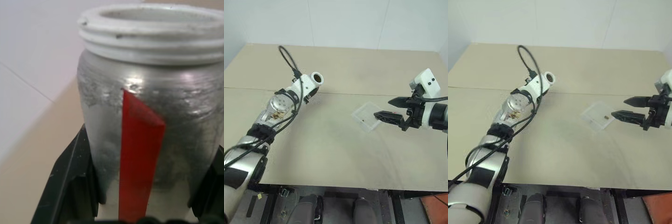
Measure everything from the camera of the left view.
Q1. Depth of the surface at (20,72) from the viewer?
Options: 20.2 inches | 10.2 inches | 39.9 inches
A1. 20.2 inches

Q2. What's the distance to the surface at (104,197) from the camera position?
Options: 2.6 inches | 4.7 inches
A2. 2.6 inches

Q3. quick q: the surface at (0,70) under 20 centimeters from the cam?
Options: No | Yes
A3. No

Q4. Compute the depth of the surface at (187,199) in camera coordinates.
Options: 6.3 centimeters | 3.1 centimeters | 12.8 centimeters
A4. 6.3 centimeters

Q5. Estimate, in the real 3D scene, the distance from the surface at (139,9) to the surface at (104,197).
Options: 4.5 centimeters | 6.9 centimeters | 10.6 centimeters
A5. 6.9 centimeters

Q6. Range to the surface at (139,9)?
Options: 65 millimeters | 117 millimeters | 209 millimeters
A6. 65 millimeters

